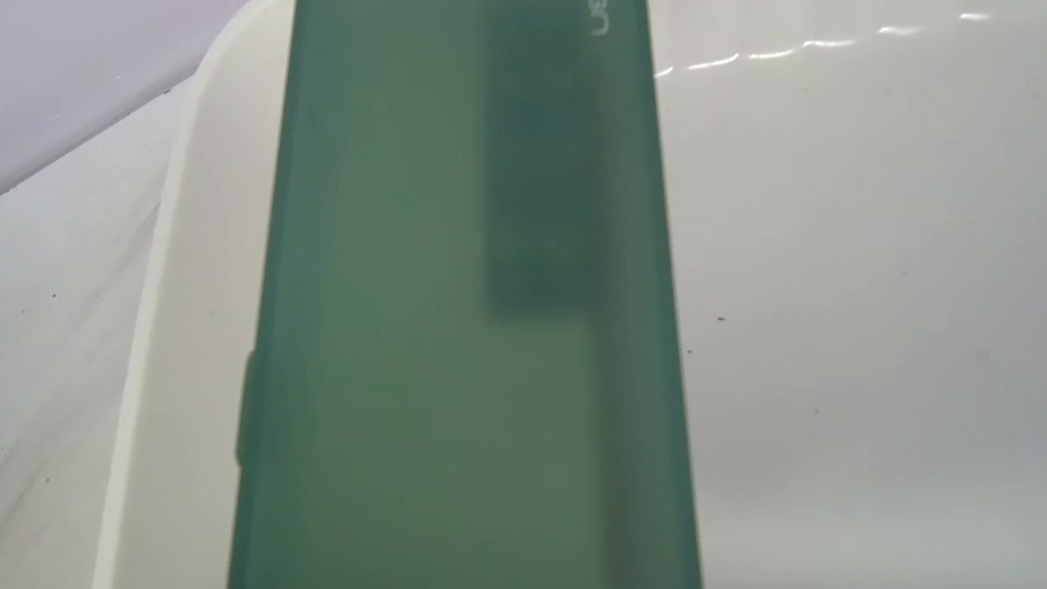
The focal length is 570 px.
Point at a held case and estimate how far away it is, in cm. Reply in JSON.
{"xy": [459, 370], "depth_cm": 9.0}
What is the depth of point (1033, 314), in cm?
15.9
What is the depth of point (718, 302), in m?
0.188
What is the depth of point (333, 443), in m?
0.089
